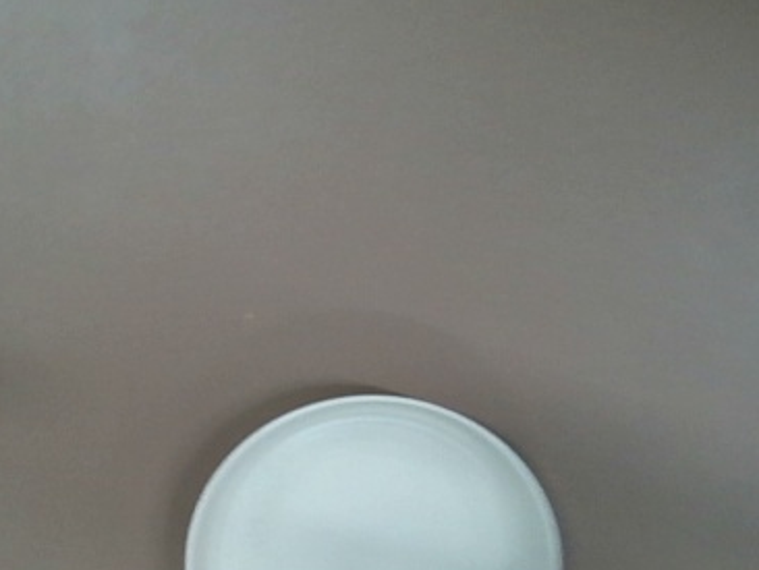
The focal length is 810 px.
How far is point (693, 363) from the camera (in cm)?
41.8
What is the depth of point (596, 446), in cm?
43.1
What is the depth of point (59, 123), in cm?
41.2
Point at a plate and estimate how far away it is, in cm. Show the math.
Pixel: (376, 554)
Edges: (187, 565), (560, 565)
Size in pixels = 560 - 187 = 373 px
Real size ≈ 19.9 cm
Depth = focal length · real size / size in pixels = 810 · 19.9 / 373 = 43.2 cm
